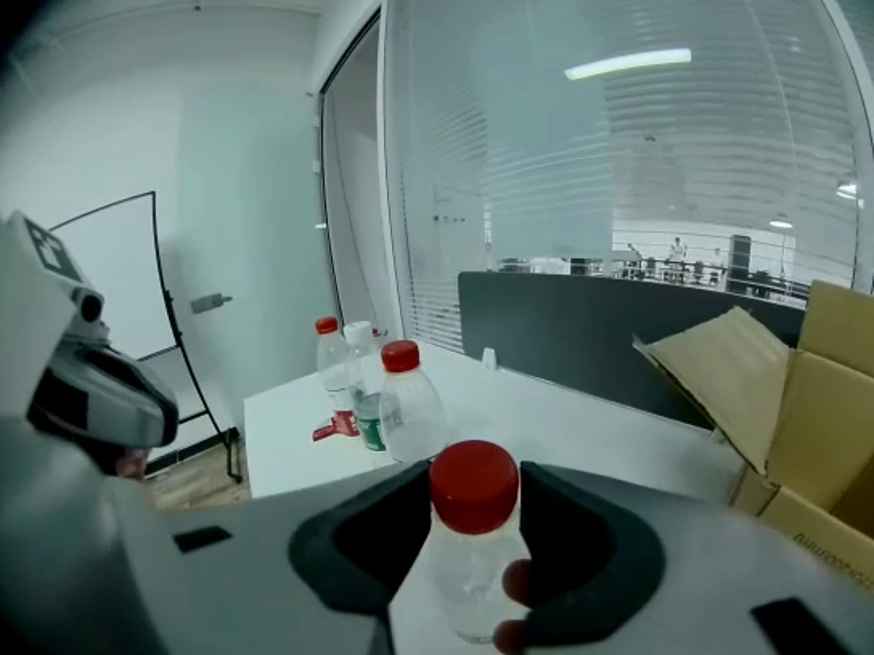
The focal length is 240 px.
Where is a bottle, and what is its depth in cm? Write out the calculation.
Location: (415, 432)
Edge pixels: (380, 408), (436, 394)
Size in the image = √((436 − 380)² + (408 − 394)²) = 58 px
Actual size ≈ 5.2 cm
Distance from the camera = focal length × actual size / size in the image = 240 × 5.2 / 58 = 21.5 cm
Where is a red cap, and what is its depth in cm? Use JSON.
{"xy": [473, 479], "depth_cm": 8.7}
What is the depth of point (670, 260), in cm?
35.9
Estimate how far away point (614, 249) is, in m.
0.432
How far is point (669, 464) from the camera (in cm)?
28.9
